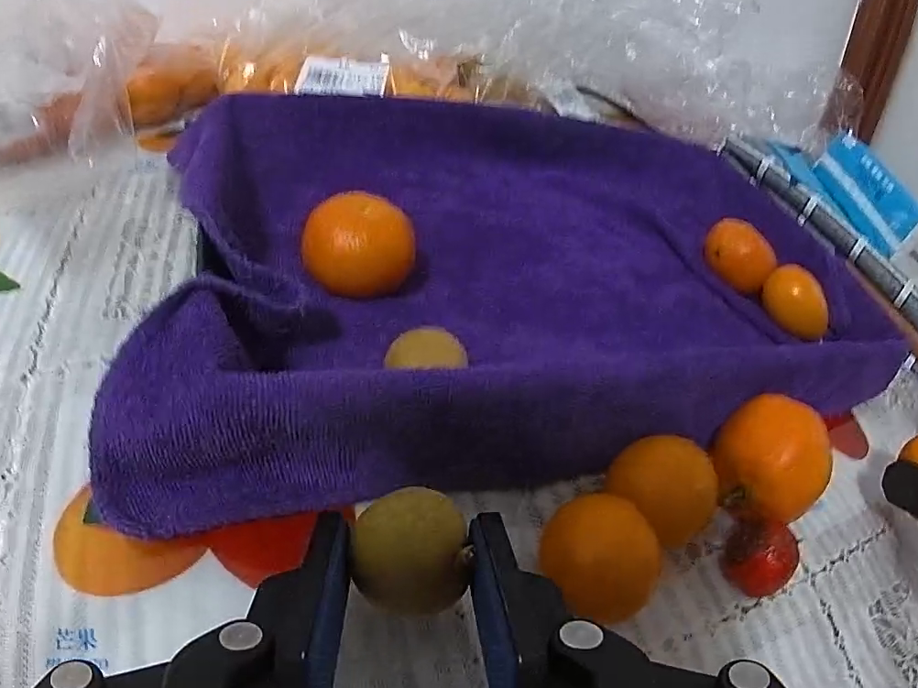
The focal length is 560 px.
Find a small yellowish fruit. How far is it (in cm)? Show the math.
Location: (426, 350)
Edges: (388, 348), (464, 348)
Span in pixels = 464 - 388 = 76 px
Real span ≈ 2.1 cm
Distance = focal length * real span / span in pixels = 560 * 2.1 / 76 = 15.5 cm
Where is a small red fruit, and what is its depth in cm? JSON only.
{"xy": [759, 555], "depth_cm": 13.4}
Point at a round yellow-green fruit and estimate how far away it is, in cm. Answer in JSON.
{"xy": [409, 548], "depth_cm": 10.8}
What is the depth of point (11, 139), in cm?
21.6
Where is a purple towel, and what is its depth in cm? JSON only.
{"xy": [508, 335], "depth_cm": 19.9}
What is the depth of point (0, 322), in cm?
17.0
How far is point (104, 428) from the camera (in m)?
0.122
